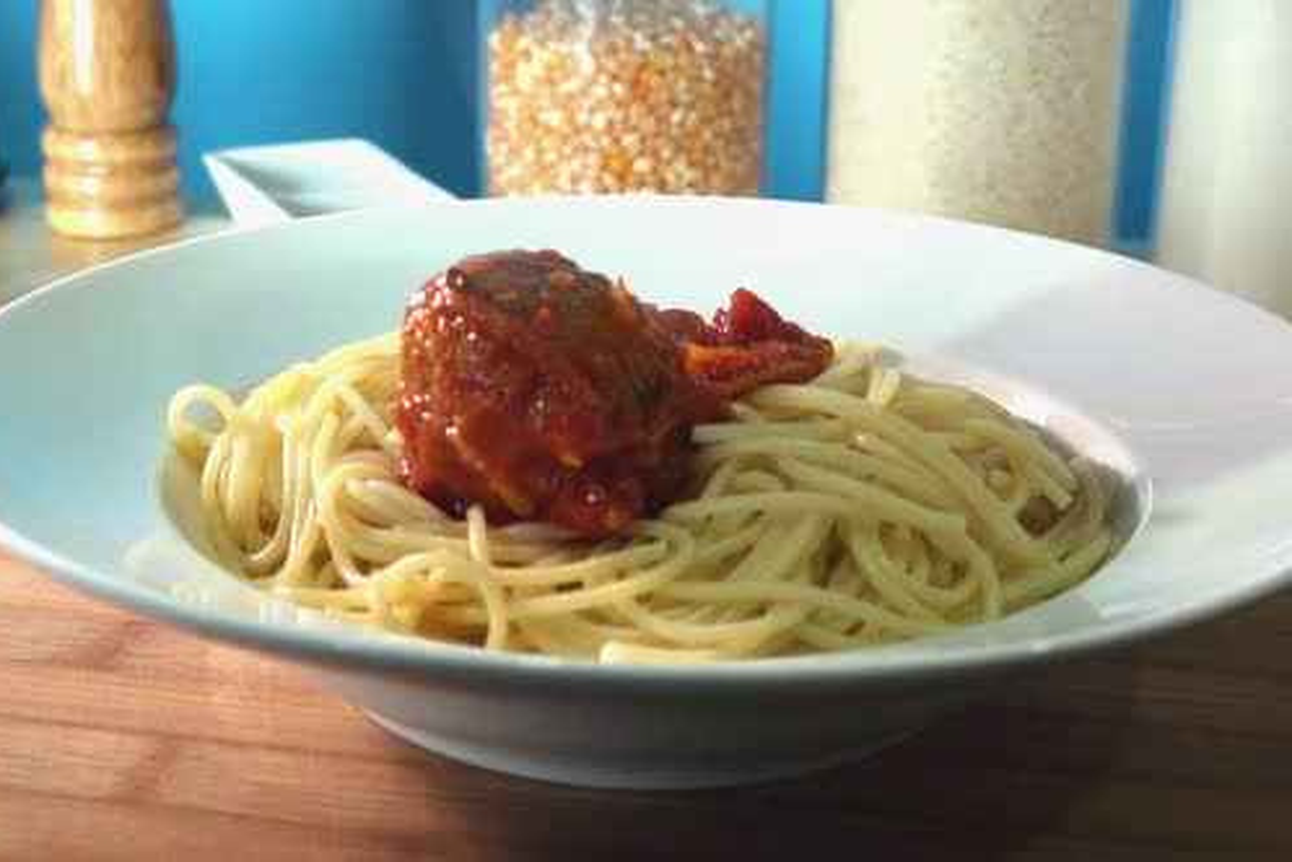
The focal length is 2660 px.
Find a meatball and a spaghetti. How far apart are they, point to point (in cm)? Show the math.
Meatball: at (566, 388), depth ≈ 45.1 cm
Spaghetti: at (683, 577), depth ≈ 47.7 cm
Offset in the image plane ≈ 4.0 cm
Depth offset = 47.7 - 45.1 = 2.6 cm
Distance = √(offset in the image plane² + depth offset²) = √(4.0² + 2.6²) = 4.8 cm
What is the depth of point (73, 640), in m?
0.481
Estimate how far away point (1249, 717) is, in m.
0.450
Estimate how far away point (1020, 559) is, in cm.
49.1
